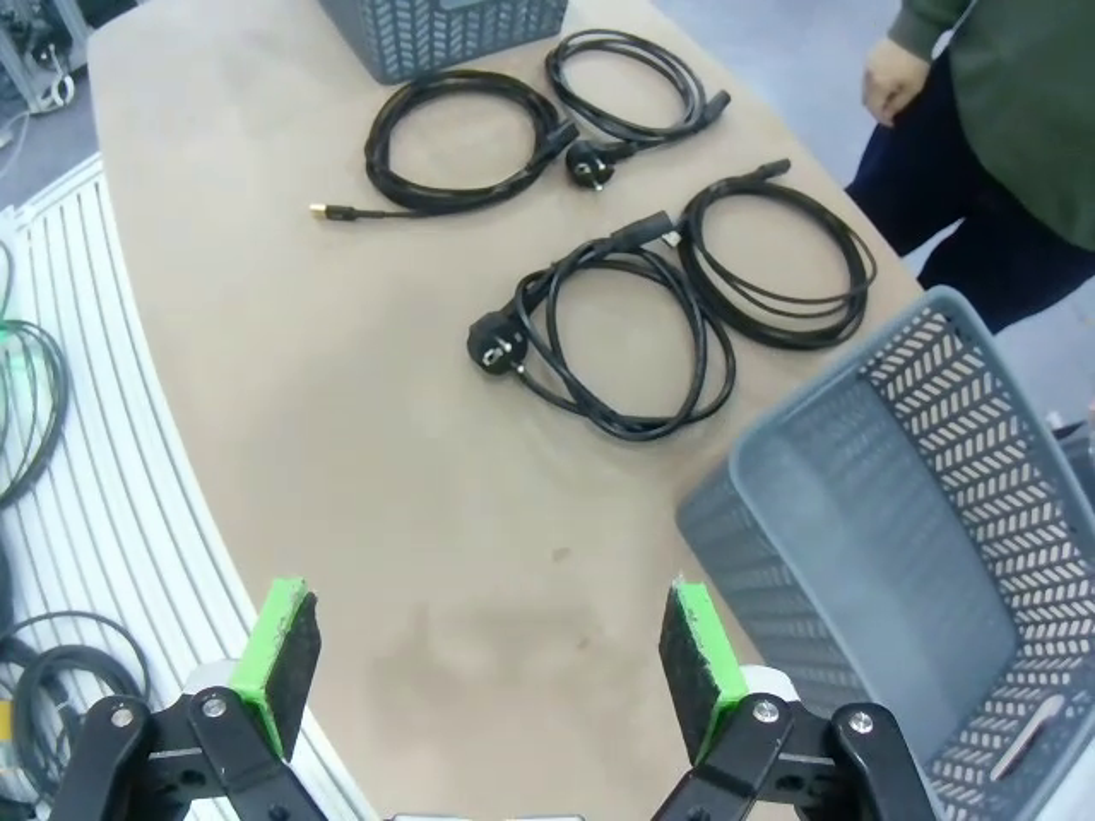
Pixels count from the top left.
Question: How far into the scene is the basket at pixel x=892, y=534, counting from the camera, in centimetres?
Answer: Depth: 41.1 centimetres.

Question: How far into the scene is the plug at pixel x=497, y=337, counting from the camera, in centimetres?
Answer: Depth: 39.4 centimetres.

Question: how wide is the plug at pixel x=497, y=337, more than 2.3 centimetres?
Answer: Yes.

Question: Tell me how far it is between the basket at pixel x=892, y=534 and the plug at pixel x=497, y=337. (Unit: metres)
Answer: Roughly 0.321 metres.

